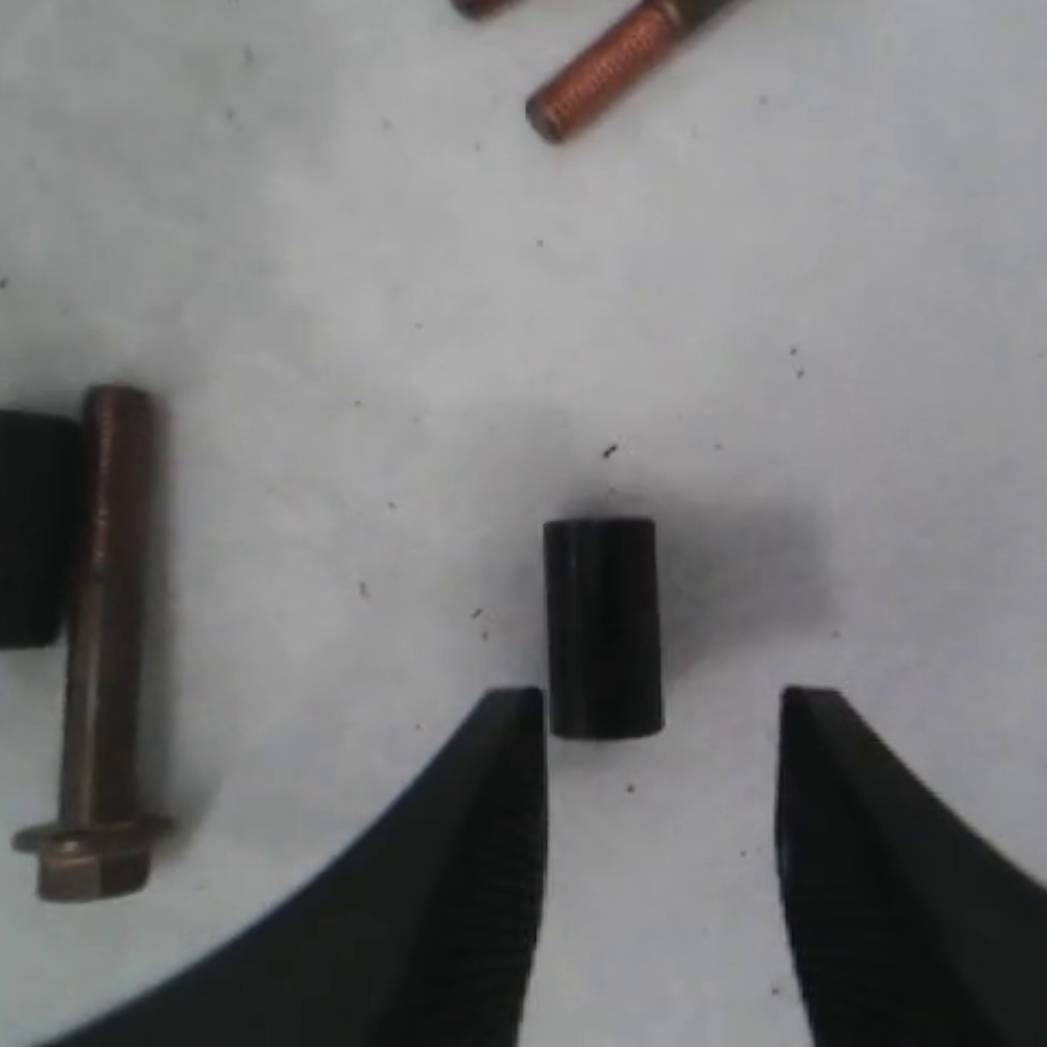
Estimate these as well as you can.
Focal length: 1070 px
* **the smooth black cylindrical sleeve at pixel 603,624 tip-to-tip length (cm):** 3
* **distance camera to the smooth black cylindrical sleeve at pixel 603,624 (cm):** 16
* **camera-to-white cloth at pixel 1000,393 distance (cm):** 19
